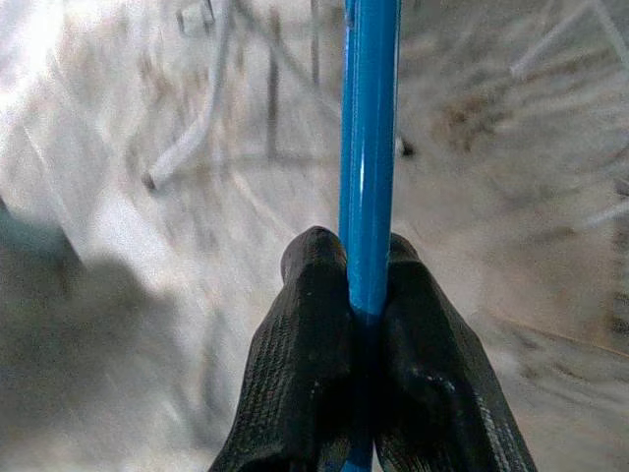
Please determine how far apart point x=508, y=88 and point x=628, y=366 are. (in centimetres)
59.2 cm
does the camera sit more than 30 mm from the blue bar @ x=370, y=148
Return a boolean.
True
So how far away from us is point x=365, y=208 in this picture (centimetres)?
6.4 cm
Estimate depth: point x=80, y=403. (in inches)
29.9 in
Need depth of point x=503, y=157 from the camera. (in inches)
32.6 in
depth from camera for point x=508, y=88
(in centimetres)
88.0 cm
